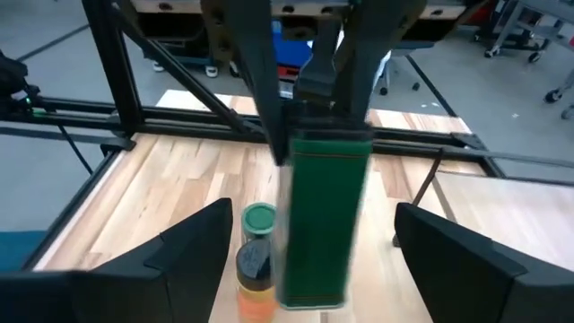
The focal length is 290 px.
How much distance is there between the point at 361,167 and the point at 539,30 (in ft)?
14.822

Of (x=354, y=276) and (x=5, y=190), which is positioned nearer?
(x=354, y=276)

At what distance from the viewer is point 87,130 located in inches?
22.99

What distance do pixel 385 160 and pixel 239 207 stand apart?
1.043ft

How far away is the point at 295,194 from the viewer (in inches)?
4.13

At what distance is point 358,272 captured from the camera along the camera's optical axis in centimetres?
40.4

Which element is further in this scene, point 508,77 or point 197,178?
point 508,77

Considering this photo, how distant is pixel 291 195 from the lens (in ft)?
0.346

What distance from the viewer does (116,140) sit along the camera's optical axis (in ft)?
1.830

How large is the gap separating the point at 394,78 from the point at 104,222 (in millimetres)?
2897

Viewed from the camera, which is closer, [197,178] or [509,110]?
[197,178]

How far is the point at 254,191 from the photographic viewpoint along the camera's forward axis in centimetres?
50.2

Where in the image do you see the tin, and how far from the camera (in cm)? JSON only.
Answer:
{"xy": [327, 220], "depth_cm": 10.7}

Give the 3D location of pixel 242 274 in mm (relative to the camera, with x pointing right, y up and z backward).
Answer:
(-43, -104, -271)

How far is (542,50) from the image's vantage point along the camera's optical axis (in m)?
3.626

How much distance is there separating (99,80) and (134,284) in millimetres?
2790

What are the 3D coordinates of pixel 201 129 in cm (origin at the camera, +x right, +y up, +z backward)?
(-17.8, 7.0, -59.6)

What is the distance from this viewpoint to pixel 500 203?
1.052ft
